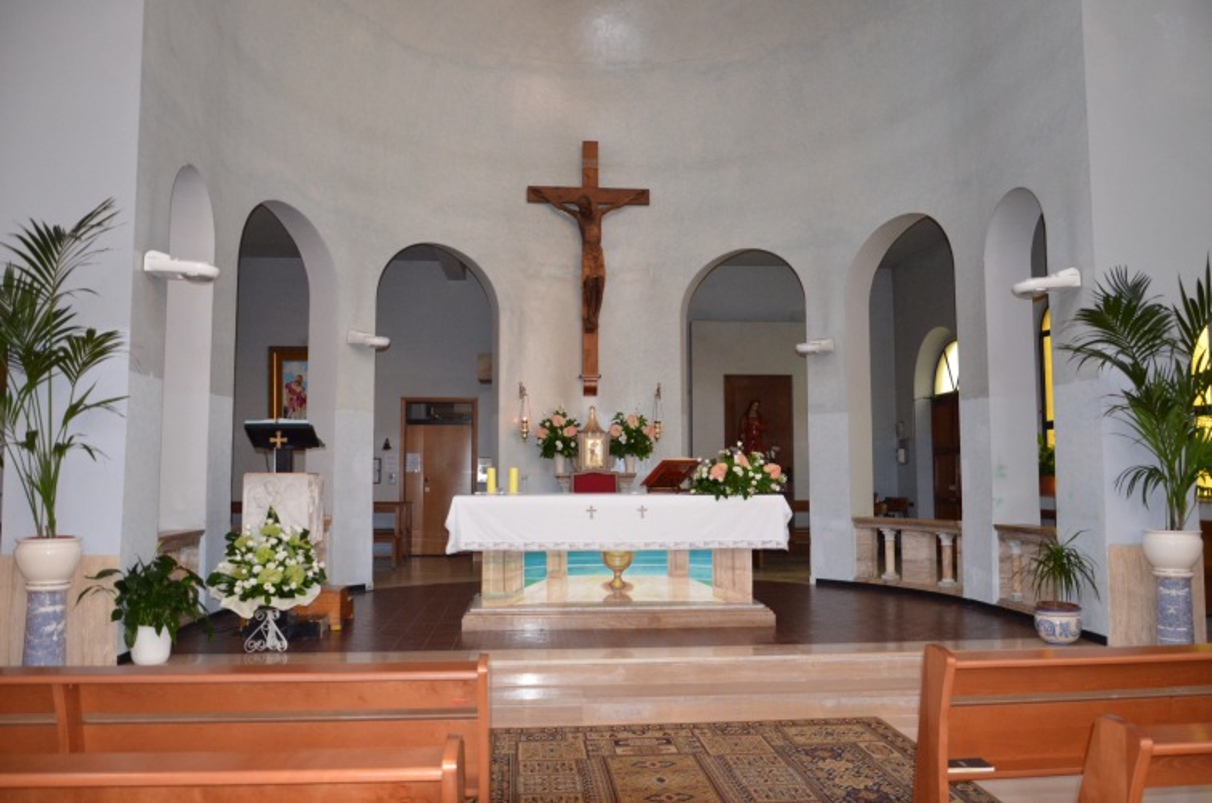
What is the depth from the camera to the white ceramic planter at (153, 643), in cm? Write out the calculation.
Edge pixels: (130, 648), (171, 648)
True size across the view ≈ 27.5 cm
Apparent size = 171 - 130 = 41 px
Focal length ≈ 940 px
Depth = focal length × true size / apparent size = 940 × 27.5 / 41 = 630.5 cm
